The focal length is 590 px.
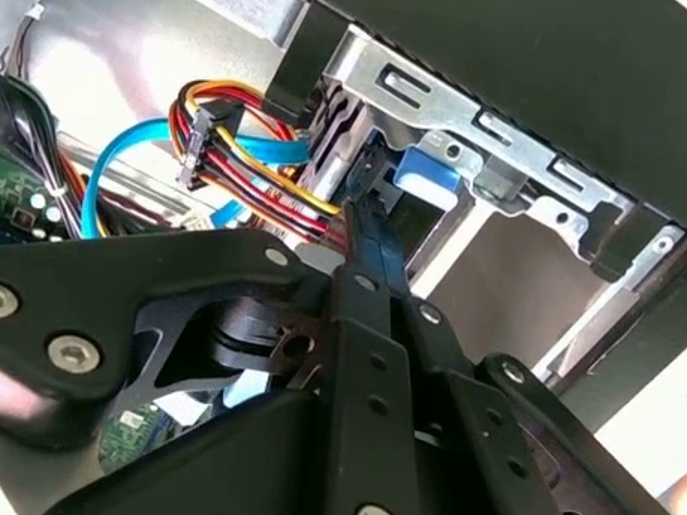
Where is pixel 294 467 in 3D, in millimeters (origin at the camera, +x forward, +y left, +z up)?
(75, 6, -27)

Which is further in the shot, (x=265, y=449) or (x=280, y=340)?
(x=280, y=340)

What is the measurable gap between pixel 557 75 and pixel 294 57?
0.185ft

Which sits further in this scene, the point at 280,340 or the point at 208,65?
the point at 208,65

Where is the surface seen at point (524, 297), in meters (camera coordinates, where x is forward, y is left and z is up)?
(0.223, -0.067, -0.015)

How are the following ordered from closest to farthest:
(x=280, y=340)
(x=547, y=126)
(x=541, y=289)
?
(x=280, y=340) < (x=547, y=126) < (x=541, y=289)

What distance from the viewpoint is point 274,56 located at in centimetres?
29.0

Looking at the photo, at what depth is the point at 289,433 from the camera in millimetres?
81

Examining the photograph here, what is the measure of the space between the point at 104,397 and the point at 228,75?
0.25m

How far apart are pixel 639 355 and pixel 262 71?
0.700ft

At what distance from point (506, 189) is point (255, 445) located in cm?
10.9

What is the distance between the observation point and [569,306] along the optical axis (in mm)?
180

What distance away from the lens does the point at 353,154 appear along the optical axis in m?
0.17

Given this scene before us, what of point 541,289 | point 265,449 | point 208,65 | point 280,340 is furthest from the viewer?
point 208,65

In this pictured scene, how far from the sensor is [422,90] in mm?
132

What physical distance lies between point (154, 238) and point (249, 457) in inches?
1.68

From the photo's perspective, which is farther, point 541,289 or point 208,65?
point 208,65

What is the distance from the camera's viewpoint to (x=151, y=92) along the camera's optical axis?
0.29 metres

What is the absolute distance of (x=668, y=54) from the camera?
0.421 feet

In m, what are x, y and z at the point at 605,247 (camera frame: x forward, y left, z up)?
(0.154, -0.067, 0.002)

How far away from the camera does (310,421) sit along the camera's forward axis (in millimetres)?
84

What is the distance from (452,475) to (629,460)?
40.5cm

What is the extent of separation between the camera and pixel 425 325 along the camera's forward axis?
121 mm
